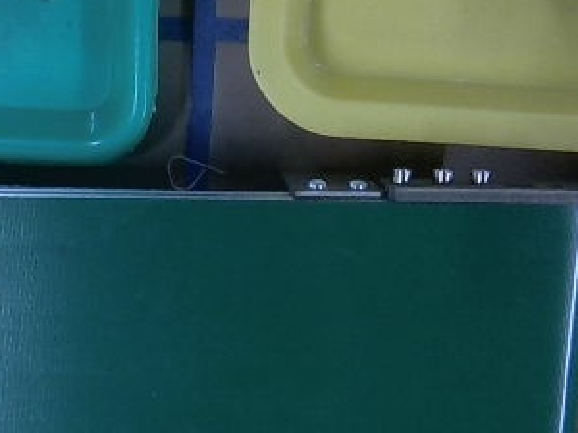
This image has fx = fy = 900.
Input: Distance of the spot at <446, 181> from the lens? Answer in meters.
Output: 0.331 meters.
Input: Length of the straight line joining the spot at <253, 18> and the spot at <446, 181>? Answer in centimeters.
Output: 9.6 centimeters.
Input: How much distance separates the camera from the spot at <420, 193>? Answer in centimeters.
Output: 32.2 centimeters.
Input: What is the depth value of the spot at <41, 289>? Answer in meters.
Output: 0.323 meters.
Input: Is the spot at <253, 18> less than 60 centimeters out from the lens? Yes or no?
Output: Yes.
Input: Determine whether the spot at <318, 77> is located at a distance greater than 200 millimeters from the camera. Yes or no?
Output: Yes.
